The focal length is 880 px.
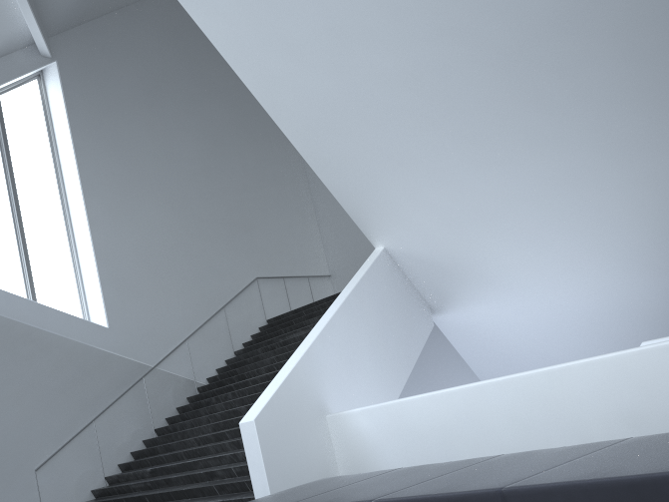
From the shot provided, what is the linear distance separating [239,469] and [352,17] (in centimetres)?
643

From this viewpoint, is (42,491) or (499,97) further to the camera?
(42,491)

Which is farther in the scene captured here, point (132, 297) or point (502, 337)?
point (132, 297)

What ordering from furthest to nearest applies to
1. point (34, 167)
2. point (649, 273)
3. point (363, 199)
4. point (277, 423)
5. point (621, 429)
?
point (34, 167), point (363, 199), point (649, 273), point (277, 423), point (621, 429)

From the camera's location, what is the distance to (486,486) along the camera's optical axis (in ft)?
17.5

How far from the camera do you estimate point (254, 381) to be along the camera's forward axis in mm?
17181

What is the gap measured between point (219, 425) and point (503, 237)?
596 centimetres

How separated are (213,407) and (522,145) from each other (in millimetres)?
8421

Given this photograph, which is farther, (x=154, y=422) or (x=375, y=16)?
(x=154, y=422)

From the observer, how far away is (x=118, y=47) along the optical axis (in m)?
20.5

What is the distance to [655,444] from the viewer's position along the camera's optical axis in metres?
5.43

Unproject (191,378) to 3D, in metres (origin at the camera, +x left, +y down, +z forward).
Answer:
(3.15, 2.81, 19.41)

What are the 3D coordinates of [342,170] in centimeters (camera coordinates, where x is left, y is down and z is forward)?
(-13, -130, 1426)

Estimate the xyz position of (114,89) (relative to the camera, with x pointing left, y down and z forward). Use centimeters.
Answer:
(502, -367, 2001)

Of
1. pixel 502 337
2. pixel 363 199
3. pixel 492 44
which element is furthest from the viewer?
pixel 502 337

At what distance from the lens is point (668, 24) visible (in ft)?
29.4

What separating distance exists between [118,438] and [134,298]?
3.02 m

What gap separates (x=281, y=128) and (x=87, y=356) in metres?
6.53

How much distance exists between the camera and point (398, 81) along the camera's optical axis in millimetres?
11627

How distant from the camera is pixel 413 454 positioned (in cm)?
1093

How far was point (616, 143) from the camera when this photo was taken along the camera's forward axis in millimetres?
10835

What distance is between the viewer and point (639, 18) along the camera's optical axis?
9.04 m

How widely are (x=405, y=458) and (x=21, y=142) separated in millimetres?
11320
